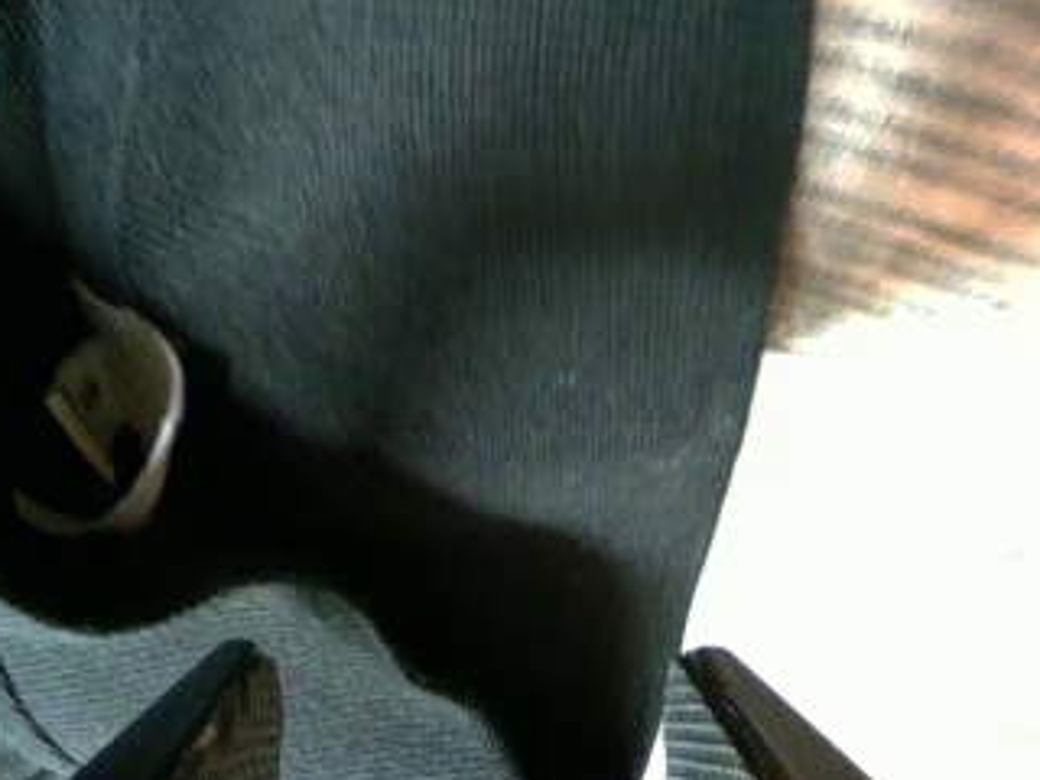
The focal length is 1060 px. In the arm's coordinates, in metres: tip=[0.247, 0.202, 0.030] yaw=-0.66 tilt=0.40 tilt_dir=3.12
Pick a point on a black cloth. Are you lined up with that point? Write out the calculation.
Black cloth: pixel (277, 30)
Spot straight below the gripper: (557, 468)
Gap right in the picture: about -0.028 m
Gap up in the picture: about 0.046 m
Picture right, in the arm's axes = (cos(yaw), sin(yaw)) = (cos(-0.66), sin(-0.66)) = (0.790, -0.613)
Picture up, in the arm's axes = (-sin(yaw), cos(yaw)) = (0.613, 0.790)
Move = gap right * picture right + gap up * picture up = -0.028 * (0.790, -0.613) + 0.046 * (0.613, 0.790) = (0.006, 0.054) m
Target = tip + move = (0.247, 0.202) + (0.006, 0.054) = (0.253, 0.256) m
Length of the move = sqrt(0.006^2 + 0.054^2) = 0.054 m
Lined up (within 0.02 m)? 0.054 >= 0.02, so no
